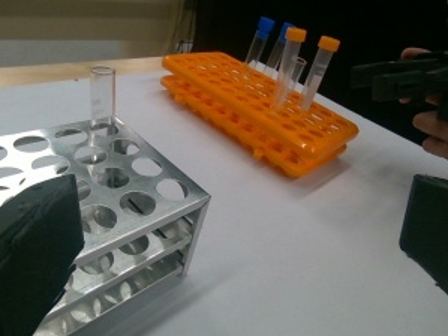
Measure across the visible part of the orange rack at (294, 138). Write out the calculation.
Physical size: about 24.6 cm
Edges: (161, 61), (333, 156)
Apparent size = sqrt((333 - 161)^2 + (156 - 61)^2) = 196 px
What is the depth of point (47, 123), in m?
0.334
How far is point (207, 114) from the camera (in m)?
0.402
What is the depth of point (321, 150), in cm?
32.9
